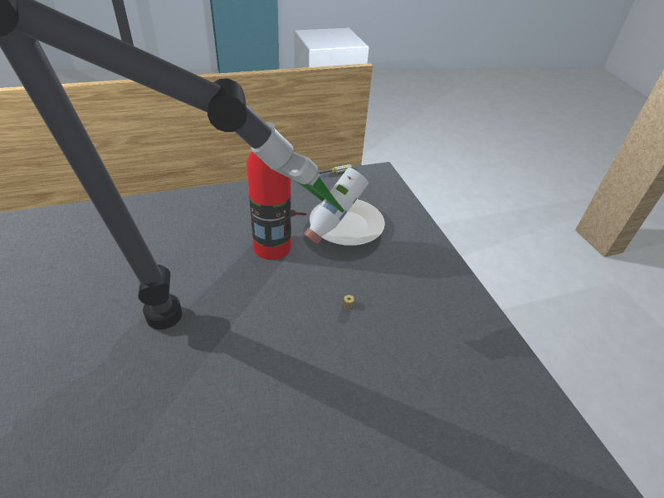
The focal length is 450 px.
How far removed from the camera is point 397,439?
2.423 feet

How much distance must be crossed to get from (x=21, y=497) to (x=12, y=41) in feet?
2.006

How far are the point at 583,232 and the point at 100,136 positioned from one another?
7.922ft

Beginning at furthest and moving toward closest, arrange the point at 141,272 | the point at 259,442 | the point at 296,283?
the point at 296,283 > the point at 141,272 > the point at 259,442

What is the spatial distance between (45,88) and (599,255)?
8.539ft

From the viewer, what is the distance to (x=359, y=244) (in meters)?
1.058

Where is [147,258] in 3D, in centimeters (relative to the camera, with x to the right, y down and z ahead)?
(-31.6, 1.6, 77.1)

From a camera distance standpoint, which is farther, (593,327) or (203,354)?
(593,327)

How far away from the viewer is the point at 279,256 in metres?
1.030

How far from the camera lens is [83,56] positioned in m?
0.536

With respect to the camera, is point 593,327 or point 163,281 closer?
point 163,281

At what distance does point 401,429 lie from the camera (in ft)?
2.465

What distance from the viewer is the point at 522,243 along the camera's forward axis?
246.1cm

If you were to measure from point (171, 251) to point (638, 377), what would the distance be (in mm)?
1916

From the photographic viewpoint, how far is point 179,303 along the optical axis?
88.2 centimetres

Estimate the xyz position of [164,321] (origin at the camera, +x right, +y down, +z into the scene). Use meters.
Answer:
(-0.317, 0.138, 0.855)

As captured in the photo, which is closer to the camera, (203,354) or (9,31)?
(9,31)

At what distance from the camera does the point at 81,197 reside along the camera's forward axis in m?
1.383

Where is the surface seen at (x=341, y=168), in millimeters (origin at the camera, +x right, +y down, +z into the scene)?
(28, -232, 1303)

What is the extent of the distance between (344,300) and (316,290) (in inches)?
2.86

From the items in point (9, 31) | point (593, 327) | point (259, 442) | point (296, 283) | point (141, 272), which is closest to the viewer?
point (9, 31)

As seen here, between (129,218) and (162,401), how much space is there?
1.024 ft

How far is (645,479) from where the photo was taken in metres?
1.565
